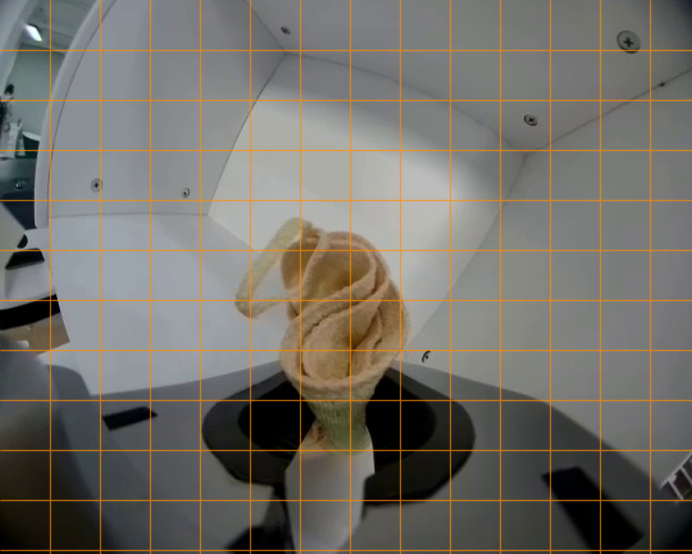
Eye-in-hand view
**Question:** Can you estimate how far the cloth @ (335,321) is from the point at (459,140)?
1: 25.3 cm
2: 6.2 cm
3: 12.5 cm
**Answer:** 1

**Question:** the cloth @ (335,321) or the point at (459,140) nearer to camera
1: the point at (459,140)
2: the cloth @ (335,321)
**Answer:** 2

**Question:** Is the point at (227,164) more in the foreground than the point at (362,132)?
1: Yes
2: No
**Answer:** 2

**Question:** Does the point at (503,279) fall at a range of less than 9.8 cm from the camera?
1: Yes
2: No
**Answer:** 2

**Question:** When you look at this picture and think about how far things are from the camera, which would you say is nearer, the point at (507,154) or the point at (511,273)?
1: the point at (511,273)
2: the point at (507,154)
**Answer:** 1

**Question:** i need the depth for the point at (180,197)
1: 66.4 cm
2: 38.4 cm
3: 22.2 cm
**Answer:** 3

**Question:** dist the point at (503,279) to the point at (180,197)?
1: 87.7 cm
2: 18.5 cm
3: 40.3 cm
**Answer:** 3

